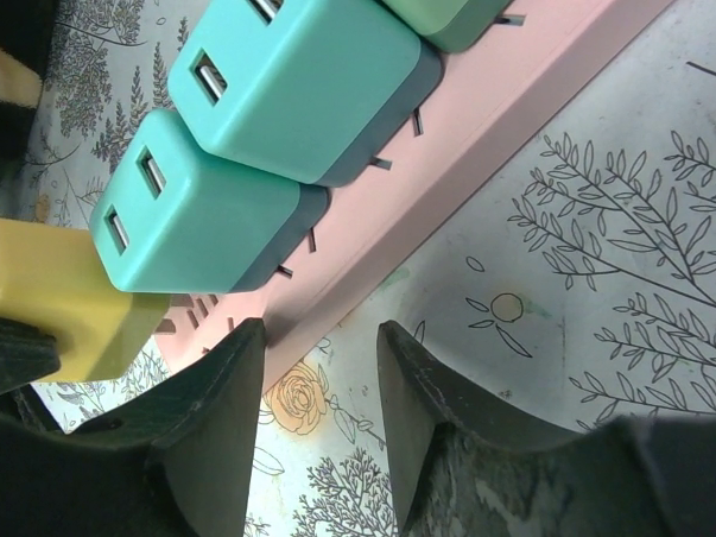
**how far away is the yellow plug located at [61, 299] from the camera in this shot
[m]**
0.116 metres

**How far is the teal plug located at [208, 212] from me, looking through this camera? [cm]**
10.8 centimetres

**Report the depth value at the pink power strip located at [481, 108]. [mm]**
115 millimetres

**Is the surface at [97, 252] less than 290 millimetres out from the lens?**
Yes

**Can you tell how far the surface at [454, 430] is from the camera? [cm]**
7.3 centimetres

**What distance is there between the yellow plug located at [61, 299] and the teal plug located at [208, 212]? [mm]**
43 millimetres

